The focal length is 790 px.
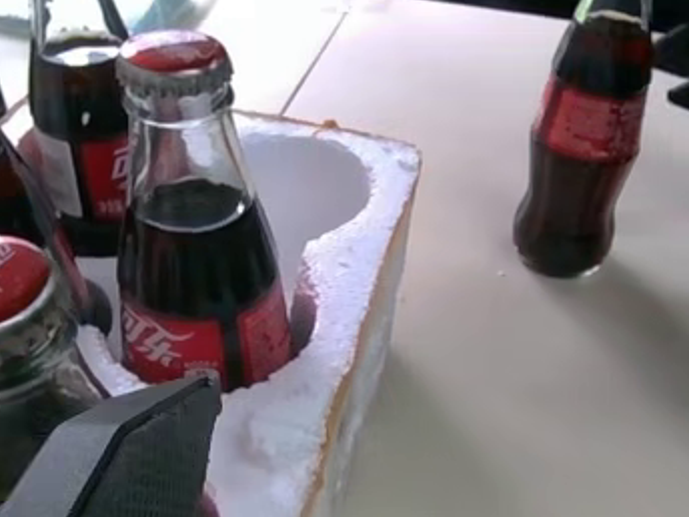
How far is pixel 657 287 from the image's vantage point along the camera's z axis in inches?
16.37

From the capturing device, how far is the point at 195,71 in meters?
0.20

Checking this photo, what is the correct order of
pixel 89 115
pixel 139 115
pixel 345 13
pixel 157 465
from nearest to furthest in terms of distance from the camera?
pixel 157 465, pixel 139 115, pixel 89 115, pixel 345 13

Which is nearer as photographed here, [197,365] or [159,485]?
[159,485]

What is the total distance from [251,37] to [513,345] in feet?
1.25

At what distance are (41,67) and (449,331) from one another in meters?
0.21

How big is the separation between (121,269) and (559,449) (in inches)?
7.79

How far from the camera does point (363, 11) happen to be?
2.393ft

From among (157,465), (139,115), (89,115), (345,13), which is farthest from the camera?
(345,13)

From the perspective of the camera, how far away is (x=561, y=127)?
379mm

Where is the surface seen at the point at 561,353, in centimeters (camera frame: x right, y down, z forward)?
(10.6, 4.6, 37.5)

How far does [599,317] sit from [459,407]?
0.10 metres

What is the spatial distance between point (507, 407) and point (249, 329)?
155mm

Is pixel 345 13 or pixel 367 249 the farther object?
pixel 345 13

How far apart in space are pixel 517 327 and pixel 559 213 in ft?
0.21

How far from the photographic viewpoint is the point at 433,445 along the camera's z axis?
32.6 cm

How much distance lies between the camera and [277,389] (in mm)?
229

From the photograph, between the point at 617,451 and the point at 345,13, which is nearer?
the point at 617,451

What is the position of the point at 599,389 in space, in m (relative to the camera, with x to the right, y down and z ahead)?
(0.119, 0.061, 0.356)

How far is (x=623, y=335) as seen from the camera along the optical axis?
385mm

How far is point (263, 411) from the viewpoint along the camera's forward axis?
22.3cm

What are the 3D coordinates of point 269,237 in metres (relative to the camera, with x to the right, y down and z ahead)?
(-0.022, -0.006, 0.239)

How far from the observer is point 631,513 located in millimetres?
300
